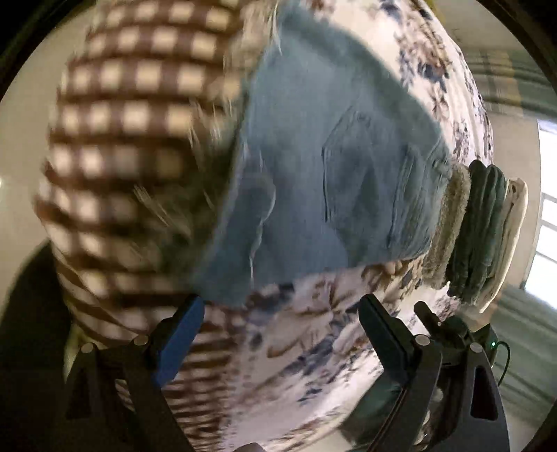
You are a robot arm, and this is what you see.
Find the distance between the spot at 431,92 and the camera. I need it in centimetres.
22.1
